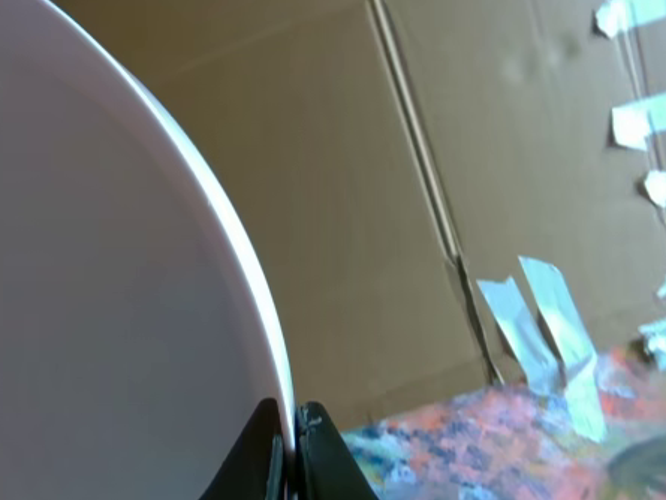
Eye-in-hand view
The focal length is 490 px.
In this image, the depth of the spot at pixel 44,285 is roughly 4.1in.
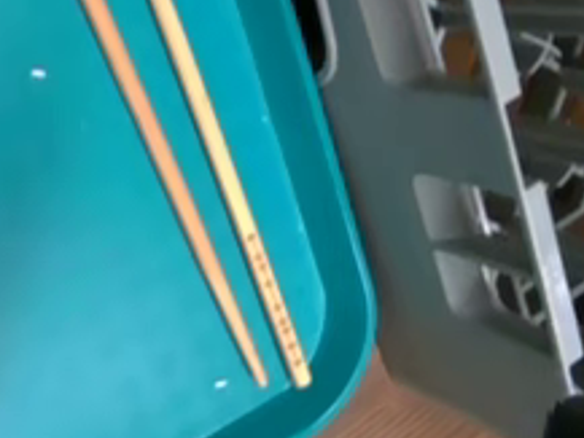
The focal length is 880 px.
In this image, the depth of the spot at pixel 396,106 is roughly 12.1in.
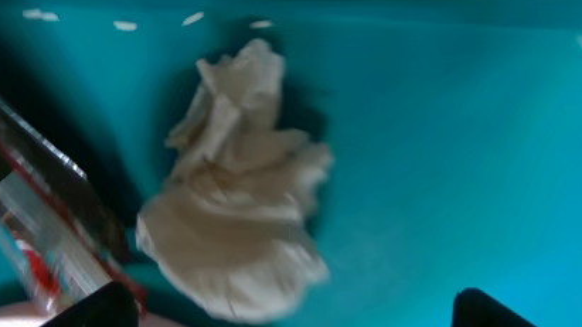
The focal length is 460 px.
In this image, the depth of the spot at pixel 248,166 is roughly 4.6in.
